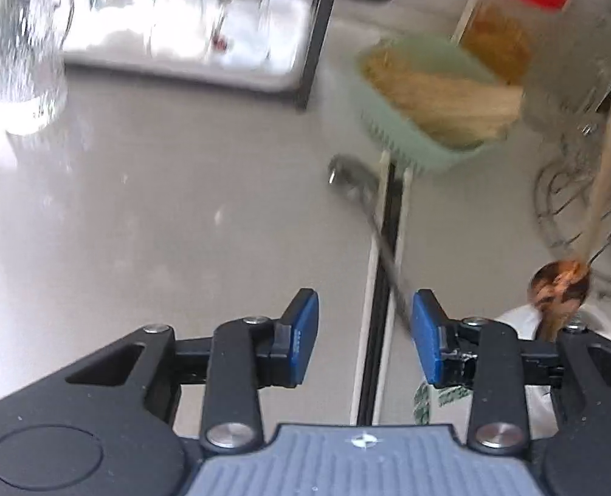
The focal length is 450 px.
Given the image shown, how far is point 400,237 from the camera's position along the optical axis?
36.4cm

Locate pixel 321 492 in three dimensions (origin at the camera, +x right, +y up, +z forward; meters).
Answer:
(0.001, -0.030, 0.051)

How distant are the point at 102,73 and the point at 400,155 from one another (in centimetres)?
29.7

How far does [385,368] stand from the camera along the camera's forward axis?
0.308 meters

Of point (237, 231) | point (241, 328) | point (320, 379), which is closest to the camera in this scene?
point (241, 328)

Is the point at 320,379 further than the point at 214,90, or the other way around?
the point at 214,90

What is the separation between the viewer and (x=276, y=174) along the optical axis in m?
0.375

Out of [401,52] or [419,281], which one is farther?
[401,52]

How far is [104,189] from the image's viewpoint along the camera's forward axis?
1.115ft

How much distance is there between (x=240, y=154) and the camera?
0.379 m

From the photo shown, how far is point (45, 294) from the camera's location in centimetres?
29.1

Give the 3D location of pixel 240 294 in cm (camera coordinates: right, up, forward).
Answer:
(-4.6, -3.3, 32.0)

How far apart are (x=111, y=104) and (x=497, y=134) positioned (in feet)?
1.121

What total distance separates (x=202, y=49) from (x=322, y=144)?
0.151m

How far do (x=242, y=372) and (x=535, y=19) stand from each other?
43.5cm

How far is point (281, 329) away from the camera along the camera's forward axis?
0.371ft

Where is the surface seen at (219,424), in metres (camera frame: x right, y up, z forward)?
(-0.014, -0.028, 0.067)

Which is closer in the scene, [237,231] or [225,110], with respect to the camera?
[237,231]

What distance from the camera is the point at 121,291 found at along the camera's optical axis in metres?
0.304

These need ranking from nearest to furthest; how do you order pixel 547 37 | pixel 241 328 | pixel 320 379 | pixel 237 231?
pixel 241 328
pixel 320 379
pixel 237 231
pixel 547 37

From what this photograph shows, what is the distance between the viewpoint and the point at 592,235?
6.94 inches

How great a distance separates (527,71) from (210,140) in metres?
0.340

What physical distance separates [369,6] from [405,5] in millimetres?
43
